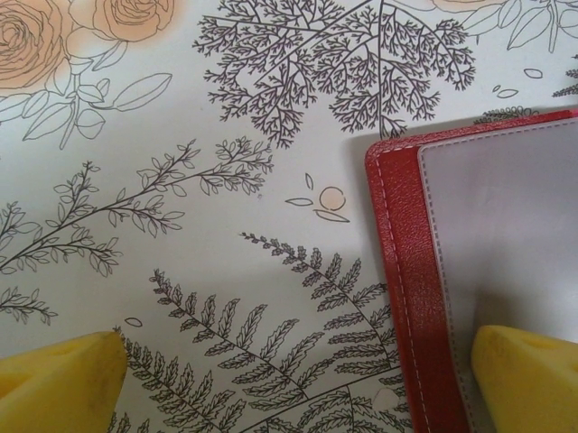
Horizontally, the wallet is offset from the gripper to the right.
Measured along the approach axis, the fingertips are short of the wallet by 2.1 cm.
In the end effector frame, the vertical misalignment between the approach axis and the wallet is 3.3 cm up.
